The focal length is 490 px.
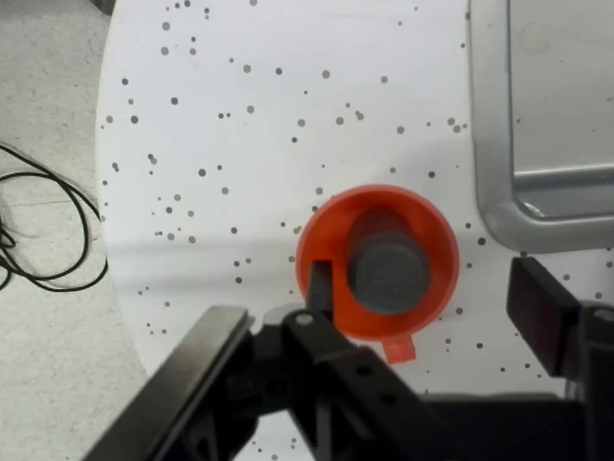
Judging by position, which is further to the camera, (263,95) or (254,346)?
(263,95)

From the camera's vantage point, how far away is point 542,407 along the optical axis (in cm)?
9.2

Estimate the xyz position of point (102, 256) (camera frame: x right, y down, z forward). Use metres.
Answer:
(-0.343, 0.045, 0.856)

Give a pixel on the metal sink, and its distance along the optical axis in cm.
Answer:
(491, 158), 19.7 cm

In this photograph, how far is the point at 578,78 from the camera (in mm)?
249

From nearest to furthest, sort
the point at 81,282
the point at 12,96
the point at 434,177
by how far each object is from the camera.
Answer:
the point at 434,177
the point at 12,96
the point at 81,282

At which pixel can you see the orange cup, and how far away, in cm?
(444, 257), 17.2 cm

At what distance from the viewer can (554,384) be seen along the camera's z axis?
220 millimetres

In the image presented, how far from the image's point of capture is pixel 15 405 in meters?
0.95

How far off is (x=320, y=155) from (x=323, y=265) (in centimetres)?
7.1

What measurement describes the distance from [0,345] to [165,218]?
87.4 centimetres

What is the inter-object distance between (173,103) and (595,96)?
213 mm

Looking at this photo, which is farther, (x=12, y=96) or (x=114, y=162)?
(x=12, y=96)

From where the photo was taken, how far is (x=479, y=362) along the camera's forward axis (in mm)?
222

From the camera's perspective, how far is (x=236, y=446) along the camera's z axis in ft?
0.37

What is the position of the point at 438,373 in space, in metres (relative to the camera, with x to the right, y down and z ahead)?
(0.062, 0.067, 0.226)

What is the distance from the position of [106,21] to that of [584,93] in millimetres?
720

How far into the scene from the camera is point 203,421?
91 mm

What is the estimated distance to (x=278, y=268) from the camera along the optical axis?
223 mm
